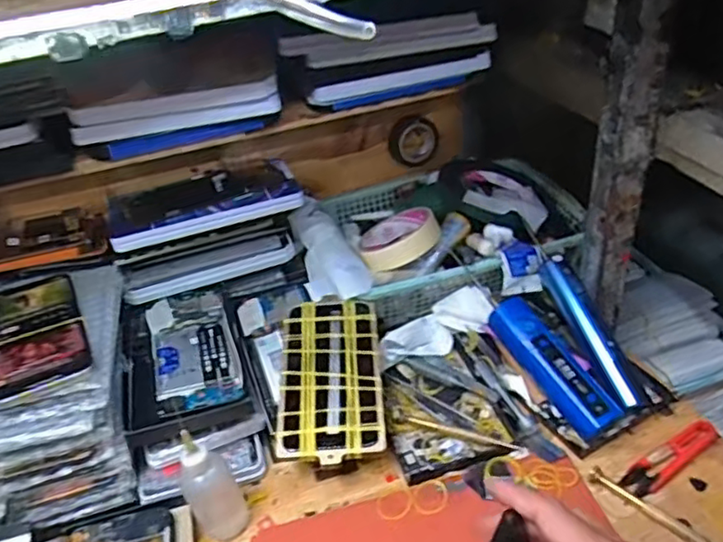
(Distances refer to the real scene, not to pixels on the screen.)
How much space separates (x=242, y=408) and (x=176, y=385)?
0.06 meters

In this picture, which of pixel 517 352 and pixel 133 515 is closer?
pixel 133 515

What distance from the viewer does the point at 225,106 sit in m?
0.54

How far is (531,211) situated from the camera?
647mm

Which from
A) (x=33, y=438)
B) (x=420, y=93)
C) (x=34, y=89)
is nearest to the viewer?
(x=33, y=438)

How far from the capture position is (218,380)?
0.53 m

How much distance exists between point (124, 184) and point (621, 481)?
0.53m

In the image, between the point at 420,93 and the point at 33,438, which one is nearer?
the point at 33,438

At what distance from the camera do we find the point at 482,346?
58.4 centimetres

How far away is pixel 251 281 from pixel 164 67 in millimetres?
226

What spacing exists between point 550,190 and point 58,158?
492 mm

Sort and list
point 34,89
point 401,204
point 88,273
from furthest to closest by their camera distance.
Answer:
1. point 401,204
2. point 88,273
3. point 34,89

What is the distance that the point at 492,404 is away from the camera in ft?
1.76

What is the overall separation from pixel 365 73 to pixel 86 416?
370 mm

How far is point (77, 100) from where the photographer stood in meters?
0.51

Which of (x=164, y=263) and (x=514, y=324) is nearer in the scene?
(x=514, y=324)

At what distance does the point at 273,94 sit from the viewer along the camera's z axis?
53.2 cm

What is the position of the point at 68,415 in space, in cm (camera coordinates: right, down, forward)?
(-21.0, 10.4, 44.9)

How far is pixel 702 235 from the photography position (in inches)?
33.69

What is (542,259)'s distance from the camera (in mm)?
592

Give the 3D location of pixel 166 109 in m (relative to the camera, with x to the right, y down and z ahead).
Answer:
(-0.167, -0.138, 0.535)

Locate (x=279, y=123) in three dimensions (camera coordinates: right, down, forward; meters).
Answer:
(-0.078, -0.139, 0.591)

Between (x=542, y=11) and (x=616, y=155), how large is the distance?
0.19 m
